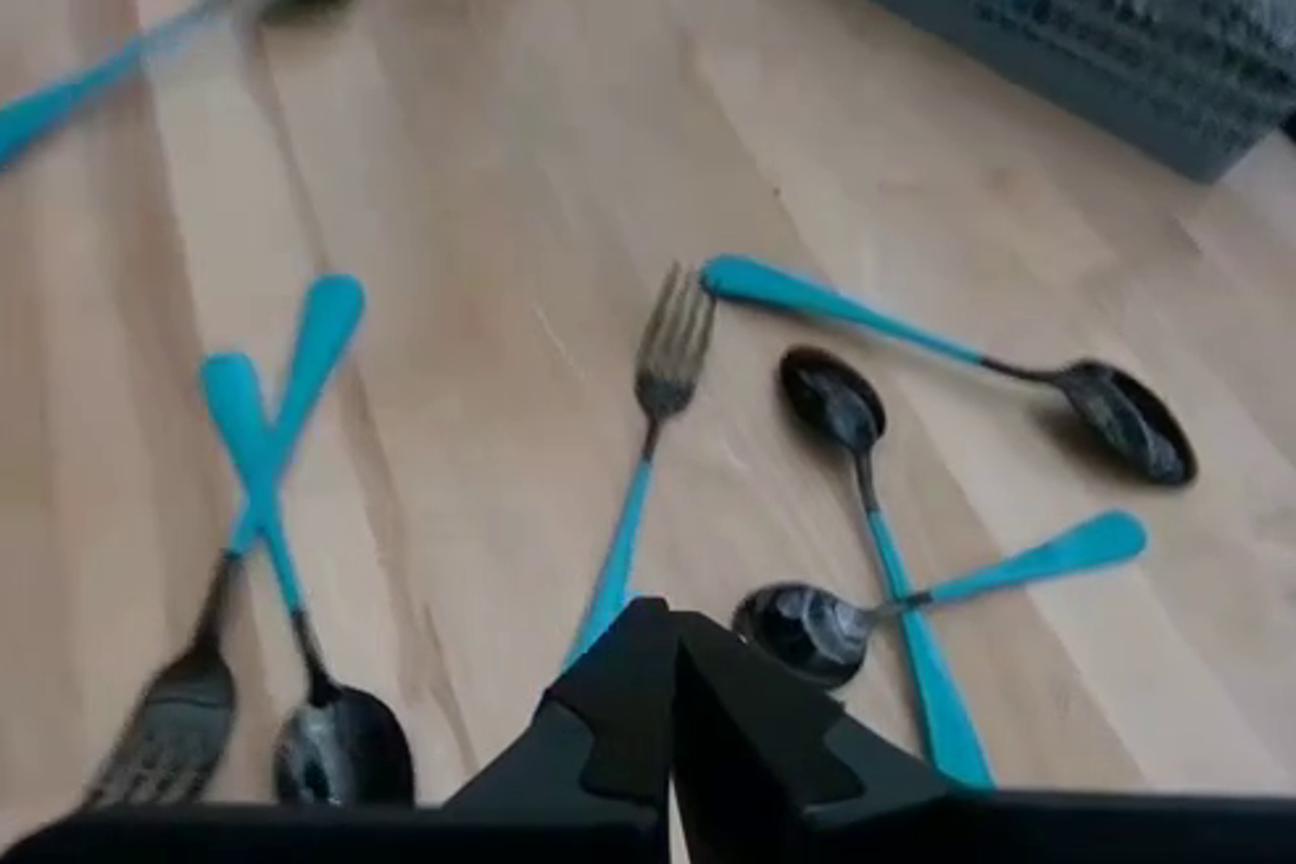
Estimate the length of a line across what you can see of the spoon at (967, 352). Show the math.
True size ~ 18.2 cm
Opposite edges: (742, 255), (1192, 449)
Size in pixels = sqrt((1192 - 742)**2 + (449 - 255)**2) = 490 px
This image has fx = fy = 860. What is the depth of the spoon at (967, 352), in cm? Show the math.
Distance from the camera = focal length * true size / size in pixels = 860 * 18.2 / 490 = 31.9 cm
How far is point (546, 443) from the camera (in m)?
0.283
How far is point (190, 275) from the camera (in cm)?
29.7
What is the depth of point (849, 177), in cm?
37.4
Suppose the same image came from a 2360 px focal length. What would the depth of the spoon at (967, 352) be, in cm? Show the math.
Distance from the camera = focal length * true size / size in pixels = 2360 * 18.2 / 490 = 87.7 cm
